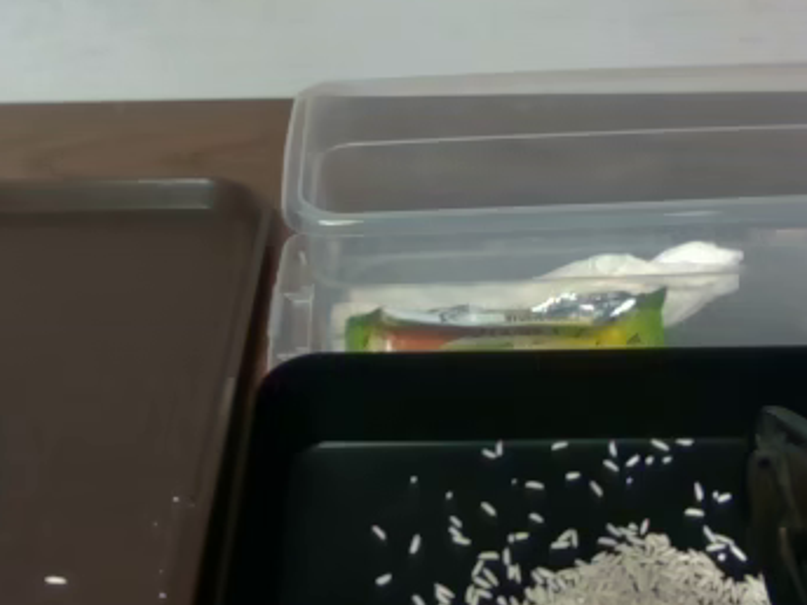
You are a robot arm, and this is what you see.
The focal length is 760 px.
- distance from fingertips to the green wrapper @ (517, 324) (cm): 22.3
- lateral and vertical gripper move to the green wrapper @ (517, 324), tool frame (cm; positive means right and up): 6.4, -10.4
